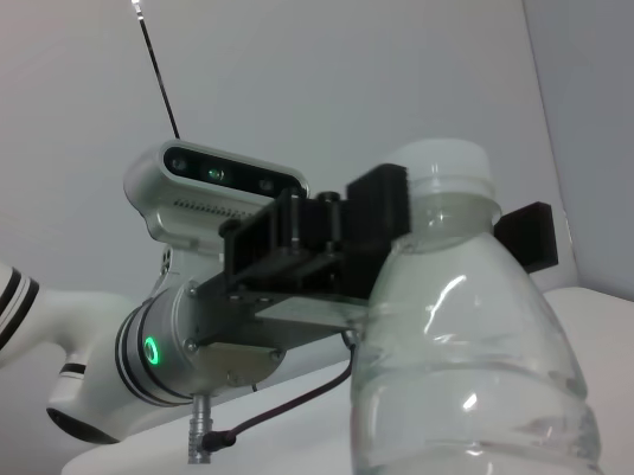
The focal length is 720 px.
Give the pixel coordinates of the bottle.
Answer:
(472, 368)

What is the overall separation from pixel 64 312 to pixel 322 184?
433mm

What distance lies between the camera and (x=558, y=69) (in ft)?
2.456

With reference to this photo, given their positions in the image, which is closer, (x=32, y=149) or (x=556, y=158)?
(x=32, y=149)

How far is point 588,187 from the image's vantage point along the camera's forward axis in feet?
2.514

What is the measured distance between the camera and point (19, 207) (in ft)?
2.325

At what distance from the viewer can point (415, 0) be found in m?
0.762

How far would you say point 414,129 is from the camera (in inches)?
30.90

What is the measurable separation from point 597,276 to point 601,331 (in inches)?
4.59

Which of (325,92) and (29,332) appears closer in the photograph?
(29,332)

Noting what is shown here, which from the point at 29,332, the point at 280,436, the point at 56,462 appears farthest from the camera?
the point at 56,462

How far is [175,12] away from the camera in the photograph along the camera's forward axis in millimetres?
718

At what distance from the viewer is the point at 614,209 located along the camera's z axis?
735 mm

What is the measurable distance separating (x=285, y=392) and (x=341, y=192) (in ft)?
0.729

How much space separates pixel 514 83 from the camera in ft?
2.616

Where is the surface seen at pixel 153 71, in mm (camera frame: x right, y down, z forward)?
(-164, -167, 720)

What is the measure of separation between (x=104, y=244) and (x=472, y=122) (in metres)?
0.416

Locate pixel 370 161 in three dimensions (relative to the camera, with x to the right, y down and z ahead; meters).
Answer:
(0.058, -0.083, 0.782)
